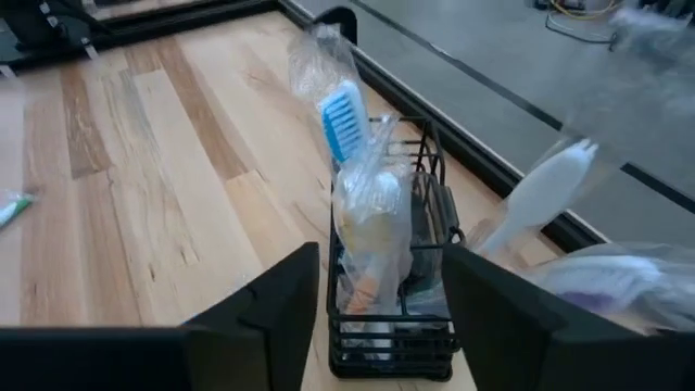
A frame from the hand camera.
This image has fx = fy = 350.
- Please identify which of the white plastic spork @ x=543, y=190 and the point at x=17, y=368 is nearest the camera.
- The point at x=17, y=368
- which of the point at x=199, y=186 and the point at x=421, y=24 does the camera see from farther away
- The point at x=421, y=24
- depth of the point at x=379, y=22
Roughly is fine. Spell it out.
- Two hundred sixty-two centimetres
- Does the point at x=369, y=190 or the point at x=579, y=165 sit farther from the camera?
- The point at x=369, y=190
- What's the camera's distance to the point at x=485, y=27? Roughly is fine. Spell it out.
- Two hundred fifty-six centimetres
